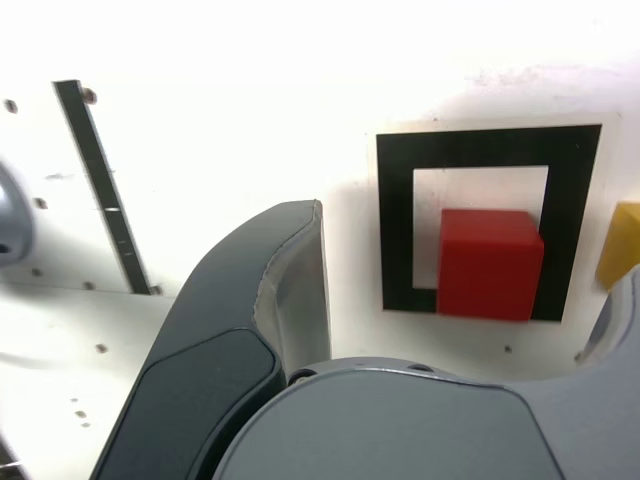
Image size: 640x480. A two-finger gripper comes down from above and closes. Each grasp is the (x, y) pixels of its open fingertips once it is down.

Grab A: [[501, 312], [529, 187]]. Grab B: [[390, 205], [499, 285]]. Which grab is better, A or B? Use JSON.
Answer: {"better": "A", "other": "finger_hits_object"}

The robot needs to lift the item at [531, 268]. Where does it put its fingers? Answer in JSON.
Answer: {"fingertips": [[415, 249], [550, 256]]}

